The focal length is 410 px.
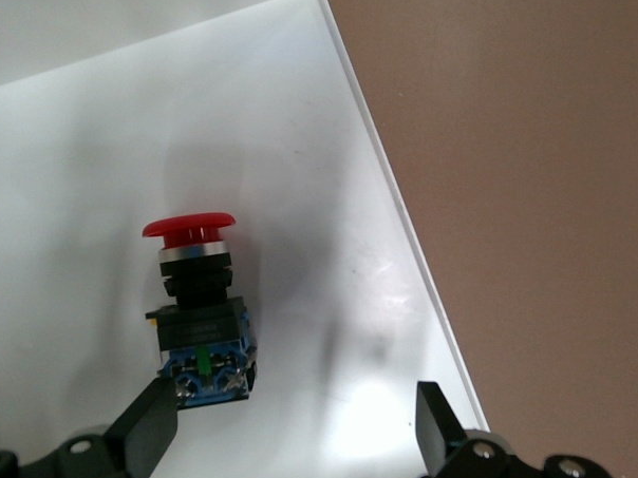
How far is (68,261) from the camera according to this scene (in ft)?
0.665

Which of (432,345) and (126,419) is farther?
(432,345)

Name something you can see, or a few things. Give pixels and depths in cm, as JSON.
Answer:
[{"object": "button", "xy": [201, 310], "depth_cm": 17.1}]

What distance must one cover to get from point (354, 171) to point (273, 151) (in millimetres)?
42

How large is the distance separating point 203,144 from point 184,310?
0.086 meters

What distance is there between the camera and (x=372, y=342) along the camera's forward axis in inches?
7.78

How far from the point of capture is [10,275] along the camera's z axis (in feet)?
0.664

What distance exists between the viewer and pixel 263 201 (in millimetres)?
204

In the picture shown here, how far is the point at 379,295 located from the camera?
199 millimetres

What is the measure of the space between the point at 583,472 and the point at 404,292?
11.2 cm

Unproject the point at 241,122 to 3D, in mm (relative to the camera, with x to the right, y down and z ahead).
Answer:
(-39, -59, 207)

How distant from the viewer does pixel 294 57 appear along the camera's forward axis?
0.689 feet

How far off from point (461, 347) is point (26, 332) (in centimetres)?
29.0

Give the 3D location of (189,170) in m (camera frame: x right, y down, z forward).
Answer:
(-0.065, -0.034, 0.206)

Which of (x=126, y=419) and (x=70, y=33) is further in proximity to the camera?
(x=70, y=33)

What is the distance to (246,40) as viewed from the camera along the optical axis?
211 millimetres

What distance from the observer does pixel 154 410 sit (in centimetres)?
13.1

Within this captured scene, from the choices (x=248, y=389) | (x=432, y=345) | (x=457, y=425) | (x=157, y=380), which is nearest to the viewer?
(x=457, y=425)
